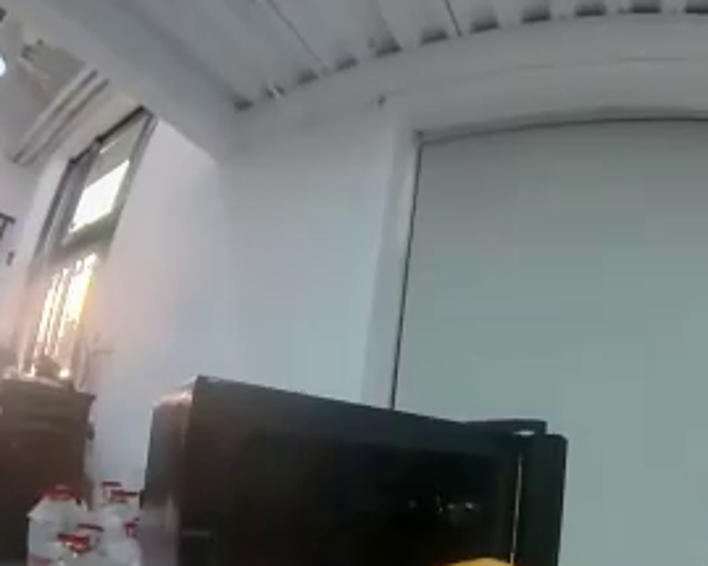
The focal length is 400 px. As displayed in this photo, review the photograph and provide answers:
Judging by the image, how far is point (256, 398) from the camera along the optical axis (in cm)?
30.7

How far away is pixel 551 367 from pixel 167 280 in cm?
239.4

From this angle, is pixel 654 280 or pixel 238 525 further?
pixel 654 280

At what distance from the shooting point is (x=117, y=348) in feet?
9.093

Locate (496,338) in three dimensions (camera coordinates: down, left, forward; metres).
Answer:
(0.216, -0.602, 1.628)

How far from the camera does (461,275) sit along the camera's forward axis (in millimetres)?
1845

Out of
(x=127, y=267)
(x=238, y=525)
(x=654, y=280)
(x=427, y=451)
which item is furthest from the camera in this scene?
(x=127, y=267)

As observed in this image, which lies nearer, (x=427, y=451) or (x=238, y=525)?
(x=238, y=525)

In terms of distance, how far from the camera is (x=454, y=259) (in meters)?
1.901

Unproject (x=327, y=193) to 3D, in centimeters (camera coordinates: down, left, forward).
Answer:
(-46.1, 13.7, 216.0)

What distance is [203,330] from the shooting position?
225.7 centimetres

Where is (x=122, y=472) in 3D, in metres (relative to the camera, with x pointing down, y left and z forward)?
(1.105, 1.559, 2.275)

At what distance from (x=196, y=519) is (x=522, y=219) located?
1.867 meters

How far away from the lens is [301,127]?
256.4 cm

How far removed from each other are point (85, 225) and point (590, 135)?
17.645 feet

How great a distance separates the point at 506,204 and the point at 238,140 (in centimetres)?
182.9

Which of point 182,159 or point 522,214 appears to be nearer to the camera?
point 522,214

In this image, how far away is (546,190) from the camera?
1826 mm

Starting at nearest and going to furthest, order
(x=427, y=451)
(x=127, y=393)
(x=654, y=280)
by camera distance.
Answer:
(x=427, y=451)
(x=654, y=280)
(x=127, y=393)

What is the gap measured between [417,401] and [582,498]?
82.0cm

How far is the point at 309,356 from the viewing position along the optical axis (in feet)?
5.808

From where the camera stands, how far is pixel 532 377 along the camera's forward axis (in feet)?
4.839

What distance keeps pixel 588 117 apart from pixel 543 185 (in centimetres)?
49.8
